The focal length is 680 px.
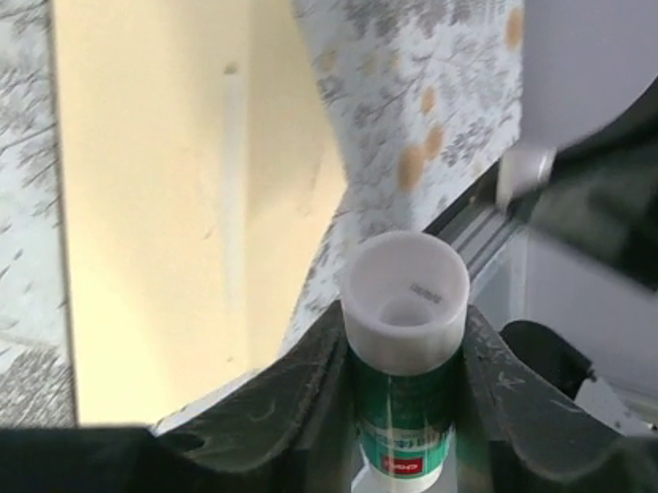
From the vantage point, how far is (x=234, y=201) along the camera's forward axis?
0.372 meters

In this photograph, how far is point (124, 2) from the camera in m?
0.291

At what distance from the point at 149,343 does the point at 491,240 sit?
44.5cm

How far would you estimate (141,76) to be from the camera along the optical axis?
30.8 cm

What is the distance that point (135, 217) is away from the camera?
322 millimetres

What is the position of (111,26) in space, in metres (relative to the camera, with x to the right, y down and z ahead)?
(-0.088, -0.091, 0.290)

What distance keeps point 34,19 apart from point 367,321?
0.221 meters

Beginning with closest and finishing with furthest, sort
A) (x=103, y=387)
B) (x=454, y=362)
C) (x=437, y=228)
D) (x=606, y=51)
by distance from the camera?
(x=454, y=362), (x=103, y=387), (x=437, y=228), (x=606, y=51)

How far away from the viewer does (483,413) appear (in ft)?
0.281

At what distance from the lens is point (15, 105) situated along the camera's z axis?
0.268 meters

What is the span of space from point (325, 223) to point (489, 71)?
0.292m

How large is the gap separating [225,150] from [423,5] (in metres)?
0.220

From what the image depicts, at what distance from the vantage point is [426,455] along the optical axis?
0.126 meters

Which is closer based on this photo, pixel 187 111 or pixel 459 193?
pixel 187 111

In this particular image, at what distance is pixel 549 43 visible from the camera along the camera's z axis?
26.58 inches

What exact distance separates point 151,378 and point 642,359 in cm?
66.1

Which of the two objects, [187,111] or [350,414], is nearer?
[350,414]

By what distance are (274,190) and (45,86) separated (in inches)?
5.77

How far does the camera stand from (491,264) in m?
0.719

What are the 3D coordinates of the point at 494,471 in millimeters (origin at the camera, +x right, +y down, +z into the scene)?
(19, 25, 76)

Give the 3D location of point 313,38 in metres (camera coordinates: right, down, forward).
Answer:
(-0.008, -0.122, 0.399)

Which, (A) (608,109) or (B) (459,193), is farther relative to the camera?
(A) (608,109)

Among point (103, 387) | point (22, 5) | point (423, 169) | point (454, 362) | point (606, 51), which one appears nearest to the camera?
point (454, 362)
